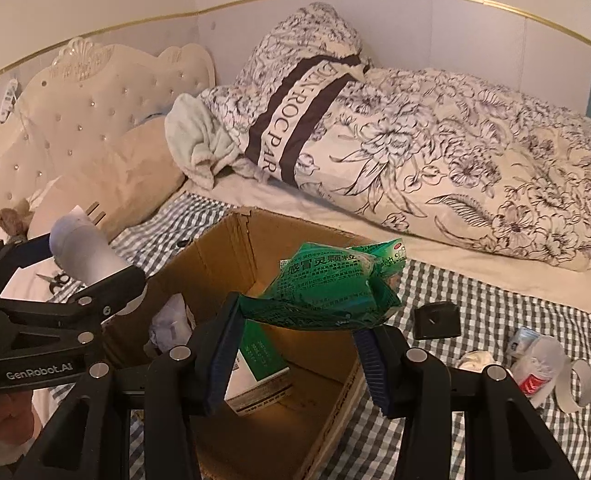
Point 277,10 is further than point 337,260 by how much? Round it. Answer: 95 cm farther.
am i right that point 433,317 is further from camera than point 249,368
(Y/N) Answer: Y.
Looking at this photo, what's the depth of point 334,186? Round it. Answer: I'd estimate 53 cm.
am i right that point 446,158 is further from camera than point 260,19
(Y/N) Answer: N.
